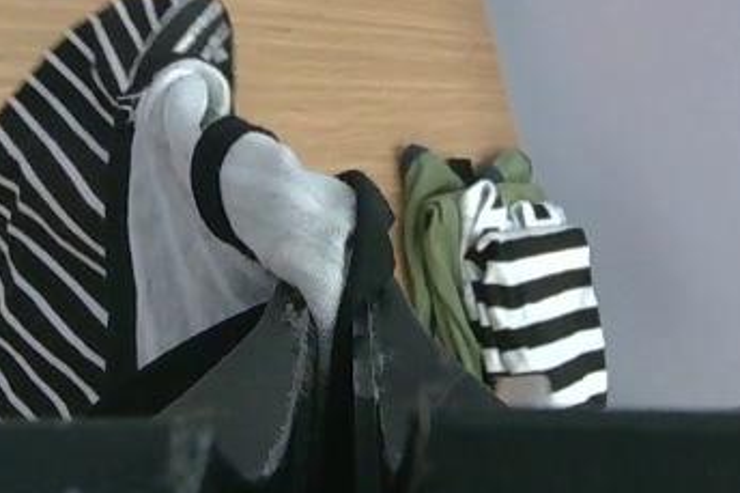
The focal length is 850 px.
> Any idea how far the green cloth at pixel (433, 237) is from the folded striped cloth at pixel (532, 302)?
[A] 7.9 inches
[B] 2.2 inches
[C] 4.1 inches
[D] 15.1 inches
C
